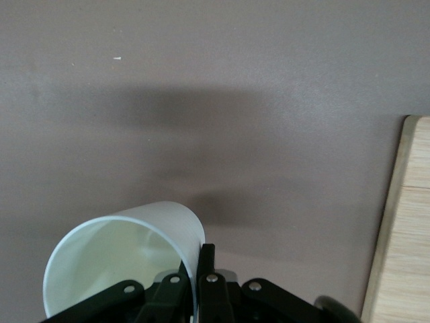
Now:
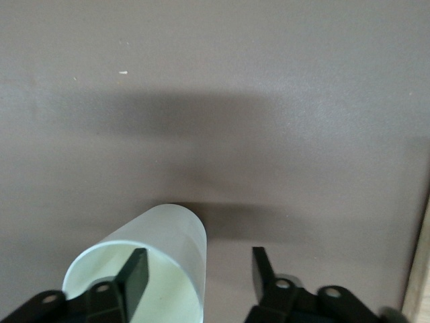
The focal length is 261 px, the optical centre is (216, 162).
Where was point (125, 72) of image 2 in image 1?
[119, 58]
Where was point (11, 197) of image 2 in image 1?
[16, 175]
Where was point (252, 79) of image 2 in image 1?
[235, 63]
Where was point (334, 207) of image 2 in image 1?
[310, 180]
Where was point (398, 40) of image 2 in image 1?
[365, 26]
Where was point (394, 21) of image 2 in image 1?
[361, 10]
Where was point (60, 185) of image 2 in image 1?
[61, 163]
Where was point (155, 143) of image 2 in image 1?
[148, 123]
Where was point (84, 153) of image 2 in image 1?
[83, 133]
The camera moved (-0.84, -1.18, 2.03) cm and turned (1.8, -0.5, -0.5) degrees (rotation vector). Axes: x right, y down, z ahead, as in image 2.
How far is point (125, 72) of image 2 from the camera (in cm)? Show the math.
Same point in image 1: (119, 58)
Lens distortion: small
Corrected for the turn = (119, 58) rotated by (-1.8, 0.5, 0.5) degrees = (124, 67)
Disparity in y = 67 - 72 = -5 px, too small to triangulate
Depth ≈ 19.1 cm
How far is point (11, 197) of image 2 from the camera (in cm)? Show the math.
Same point in image 1: (16, 175)
Lens distortion: small
Corrected for the turn = (16, 175) rotated by (-1.8, 0.5, 0.5) degrees = (19, 181)
Disparity in y = 181 - 197 = -16 px
Pixels from centre = 181 - 162 = 19 px
Depth = (focal length · move down - pixels from centre · move ahead) / disparity = (261 · (-1.18) - 19 · 2.03) / (-16) = (-307.98 - 38.57) / (-16) = -346.55 / (-16) = 21.7 cm
